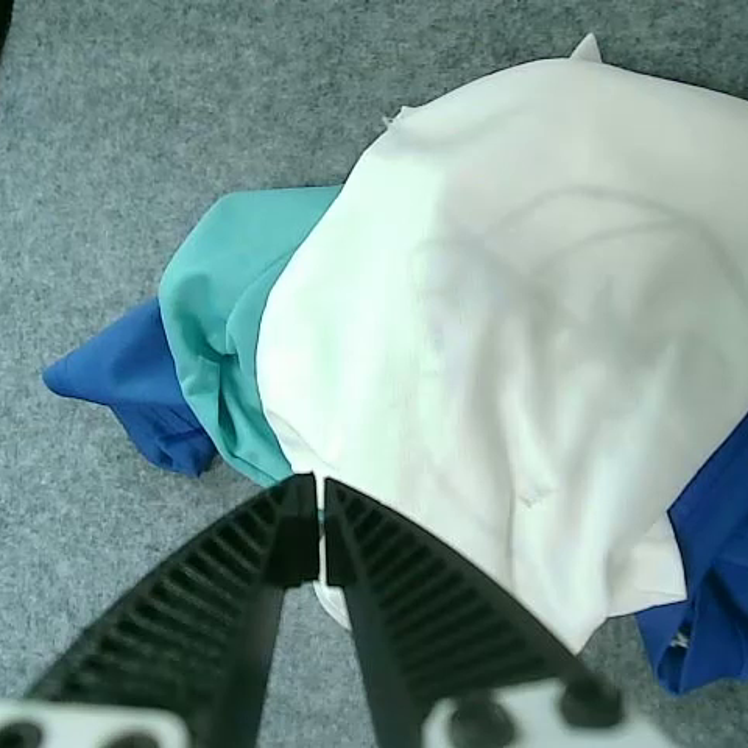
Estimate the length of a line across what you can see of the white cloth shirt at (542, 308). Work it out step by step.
Real size ~ 16.0 cm
Opposite edges: (337, 200), (744, 414)
Apparent size = sqrt((744 - 337)**2 + (414 - 200)**2) = 460 px
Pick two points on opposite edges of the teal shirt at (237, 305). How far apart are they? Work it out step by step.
Real size ~ 11.0 cm
Opposite edges: (214, 441), (258, 191)
Apparent size = sqrt((258 - 214)**2 + (441 - 191)**2) = 254 px
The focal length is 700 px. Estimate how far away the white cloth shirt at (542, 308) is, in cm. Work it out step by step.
Distance = focal length * real size / apparent size = 700 * 16.0 / 460 = 24.3 cm
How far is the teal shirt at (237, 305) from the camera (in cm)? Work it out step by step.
Distance = focal length * real size / apparent size = 700 * 11.0 / 254 = 30.3 cm
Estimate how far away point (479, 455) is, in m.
0.232
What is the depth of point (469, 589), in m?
0.098
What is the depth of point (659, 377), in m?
0.233
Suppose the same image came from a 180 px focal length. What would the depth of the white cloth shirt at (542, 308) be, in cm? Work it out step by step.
Distance = focal length * real size / apparent size = 180 * 16.0 / 460 = 6.3 cm
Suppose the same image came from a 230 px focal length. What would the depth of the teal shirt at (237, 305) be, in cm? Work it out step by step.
Distance = focal length * real size / apparent size = 230 * 11.0 / 254 = 10.0 cm
